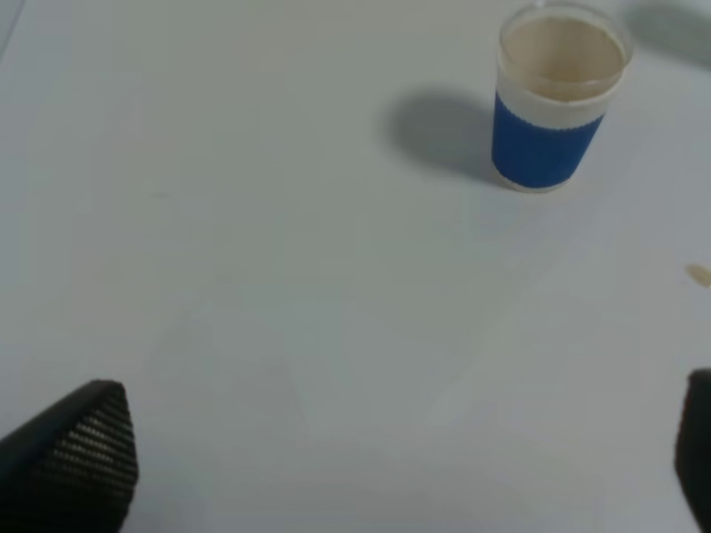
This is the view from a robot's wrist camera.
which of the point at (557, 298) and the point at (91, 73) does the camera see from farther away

The point at (91, 73)

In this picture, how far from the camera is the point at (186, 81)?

Approx. 499 mm

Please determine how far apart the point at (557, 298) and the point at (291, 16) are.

Approx. 314 mm

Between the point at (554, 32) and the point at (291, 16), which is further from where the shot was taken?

The point at (291, 16)

